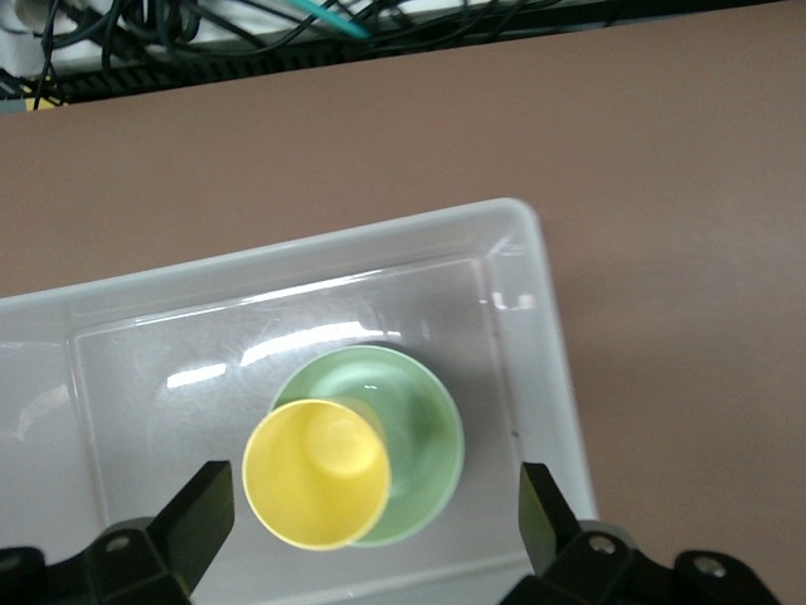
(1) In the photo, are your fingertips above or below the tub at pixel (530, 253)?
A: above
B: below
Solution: B
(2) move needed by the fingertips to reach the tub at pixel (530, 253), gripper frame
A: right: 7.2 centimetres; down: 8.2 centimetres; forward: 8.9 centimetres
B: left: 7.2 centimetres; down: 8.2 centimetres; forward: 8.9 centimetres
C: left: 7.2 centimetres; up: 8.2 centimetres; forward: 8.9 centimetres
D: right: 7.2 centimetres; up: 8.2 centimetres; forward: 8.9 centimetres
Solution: D
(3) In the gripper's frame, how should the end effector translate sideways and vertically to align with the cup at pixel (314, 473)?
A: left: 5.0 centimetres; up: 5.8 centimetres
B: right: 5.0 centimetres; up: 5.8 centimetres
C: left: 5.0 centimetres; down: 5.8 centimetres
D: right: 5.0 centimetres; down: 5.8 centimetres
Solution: C
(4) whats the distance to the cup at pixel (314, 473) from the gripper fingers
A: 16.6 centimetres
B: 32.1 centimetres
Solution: A
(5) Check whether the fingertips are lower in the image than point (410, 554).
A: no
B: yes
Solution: A
